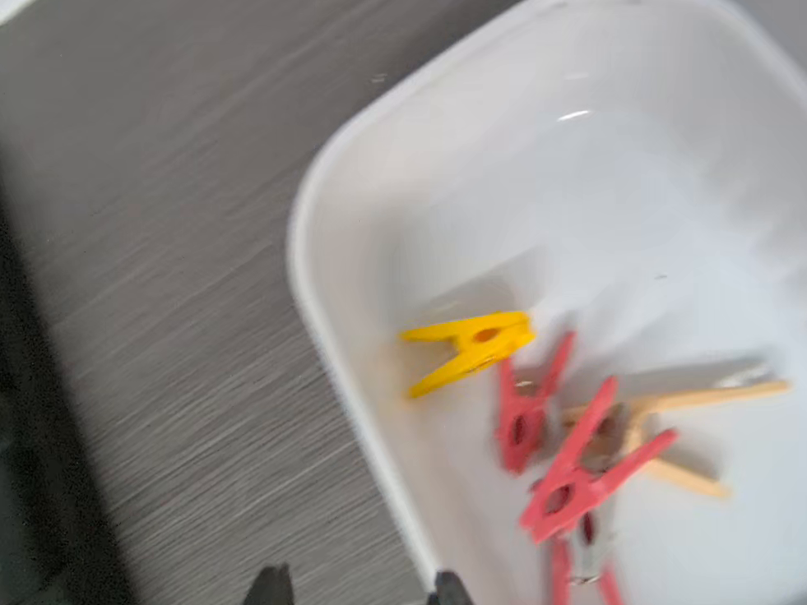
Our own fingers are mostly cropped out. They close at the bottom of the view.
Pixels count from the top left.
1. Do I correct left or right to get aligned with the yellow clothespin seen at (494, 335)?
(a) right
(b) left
(a)
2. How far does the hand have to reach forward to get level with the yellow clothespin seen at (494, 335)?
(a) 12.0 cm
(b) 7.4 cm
(a)
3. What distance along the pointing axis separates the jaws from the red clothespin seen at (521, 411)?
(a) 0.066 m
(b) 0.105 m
(b)
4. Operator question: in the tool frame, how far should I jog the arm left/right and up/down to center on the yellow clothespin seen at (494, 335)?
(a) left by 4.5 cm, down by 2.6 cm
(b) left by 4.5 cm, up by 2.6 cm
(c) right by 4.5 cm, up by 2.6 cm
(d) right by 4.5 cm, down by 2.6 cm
(d)
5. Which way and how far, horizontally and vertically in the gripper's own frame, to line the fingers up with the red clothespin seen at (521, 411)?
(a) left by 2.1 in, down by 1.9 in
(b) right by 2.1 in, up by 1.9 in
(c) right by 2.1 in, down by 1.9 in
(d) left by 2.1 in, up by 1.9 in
(c)
